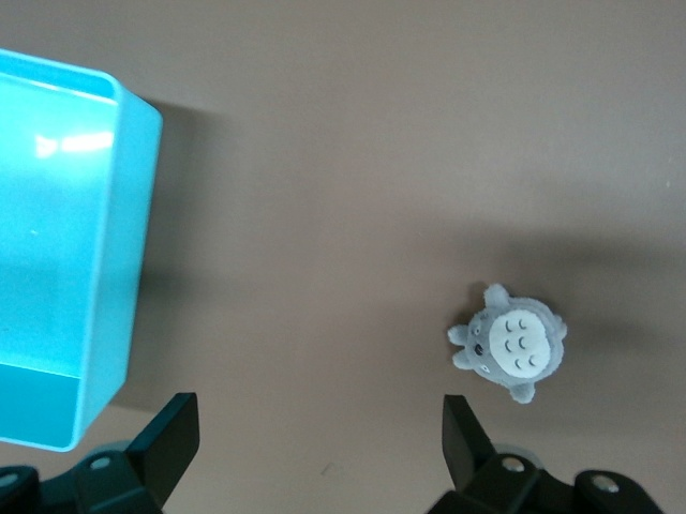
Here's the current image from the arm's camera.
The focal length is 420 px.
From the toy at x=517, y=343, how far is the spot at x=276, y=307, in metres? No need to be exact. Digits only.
0.24
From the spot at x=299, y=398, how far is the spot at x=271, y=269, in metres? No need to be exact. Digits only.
0.15
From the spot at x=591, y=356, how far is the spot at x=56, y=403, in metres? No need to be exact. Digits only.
0.57
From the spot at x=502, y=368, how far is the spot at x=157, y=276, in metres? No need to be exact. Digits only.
0.36
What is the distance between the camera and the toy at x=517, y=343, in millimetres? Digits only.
391
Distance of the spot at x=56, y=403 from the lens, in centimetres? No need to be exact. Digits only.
41
